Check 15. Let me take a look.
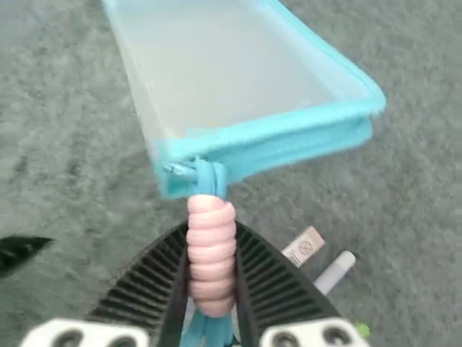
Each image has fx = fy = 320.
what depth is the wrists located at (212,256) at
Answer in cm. 11.3
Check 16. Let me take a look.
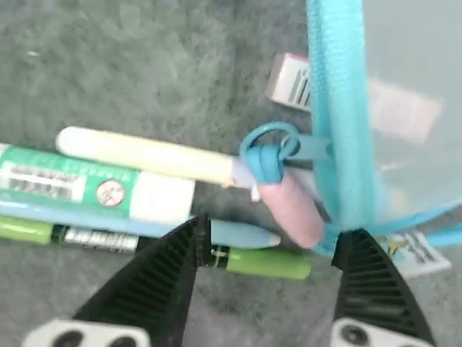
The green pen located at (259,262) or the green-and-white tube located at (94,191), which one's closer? green-and-white tube
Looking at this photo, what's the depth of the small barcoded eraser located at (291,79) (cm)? 11.4
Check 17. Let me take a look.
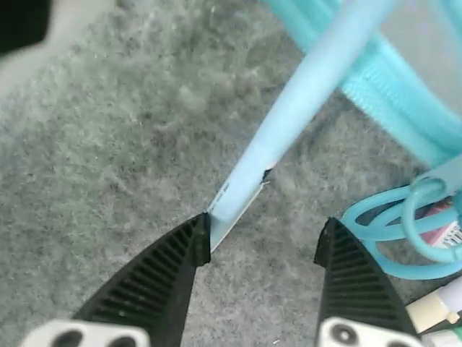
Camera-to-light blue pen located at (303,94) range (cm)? 10.3
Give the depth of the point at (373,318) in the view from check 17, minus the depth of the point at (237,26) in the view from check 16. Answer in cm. -3.5
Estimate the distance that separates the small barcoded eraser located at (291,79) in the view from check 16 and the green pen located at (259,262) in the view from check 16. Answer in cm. 8.5
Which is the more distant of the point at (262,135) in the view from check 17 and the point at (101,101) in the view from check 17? point at (101,101) in the view from check 17
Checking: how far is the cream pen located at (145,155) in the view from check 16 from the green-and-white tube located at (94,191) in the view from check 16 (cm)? 2.2
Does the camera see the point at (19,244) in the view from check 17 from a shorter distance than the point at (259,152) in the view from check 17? No.
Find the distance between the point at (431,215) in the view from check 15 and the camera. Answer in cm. 28.4
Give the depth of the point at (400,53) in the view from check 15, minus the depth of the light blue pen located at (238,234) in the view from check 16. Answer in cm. 15.9
